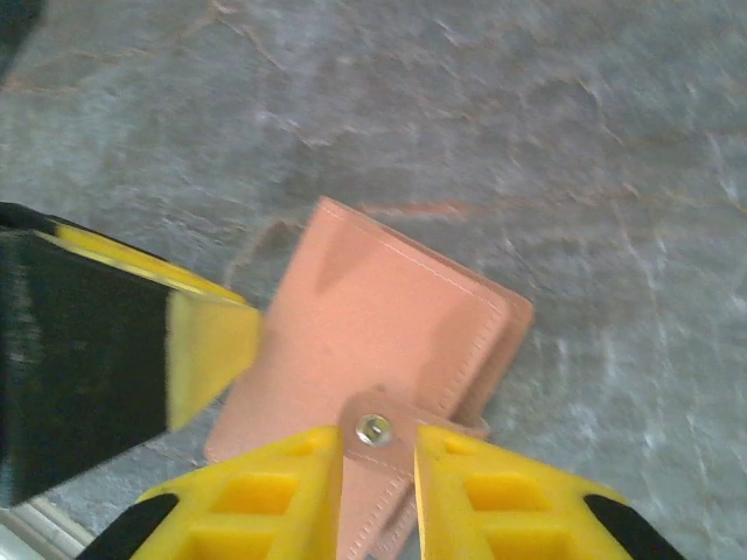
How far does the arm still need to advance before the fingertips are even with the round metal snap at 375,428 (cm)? 3.4 centimeters
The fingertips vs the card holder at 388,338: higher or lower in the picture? lower
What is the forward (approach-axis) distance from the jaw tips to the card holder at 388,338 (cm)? 4.9 centimeters
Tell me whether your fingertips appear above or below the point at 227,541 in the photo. above
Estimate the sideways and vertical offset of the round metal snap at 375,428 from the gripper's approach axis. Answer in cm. 0.1 centimeters to the left, 2.8 centimeters down
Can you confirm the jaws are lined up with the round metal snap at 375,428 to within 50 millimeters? yes
